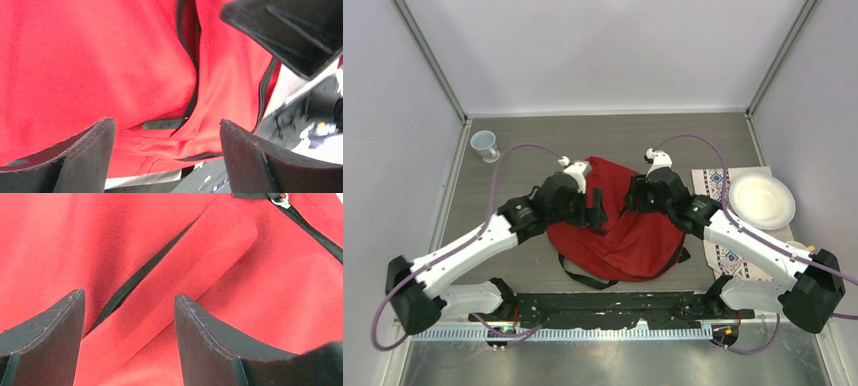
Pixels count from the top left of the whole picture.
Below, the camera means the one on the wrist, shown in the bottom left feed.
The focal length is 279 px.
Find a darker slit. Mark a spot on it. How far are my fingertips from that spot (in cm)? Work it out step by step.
Where the fingertips would meet: pixel (128, 297), depth: about 14.9 cm
Darker slit: pixel (144, 275), depth: about 21.4 cm
Ahead = object depth - fingertip depth = 21.4 - 14.9 = 6.5 cm
Right of the fingertips: about 1.1 cm
Down from the fingertips: about -0.9 cm
Total distance = sqrt(ahead^2 + right^2 + down^2) = sqrt(6.5^2 + 1.1^2 + (-0.9)^2) = 6.7 cm
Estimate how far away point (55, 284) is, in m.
0.218
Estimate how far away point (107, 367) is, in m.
0.226
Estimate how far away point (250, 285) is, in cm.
21.4
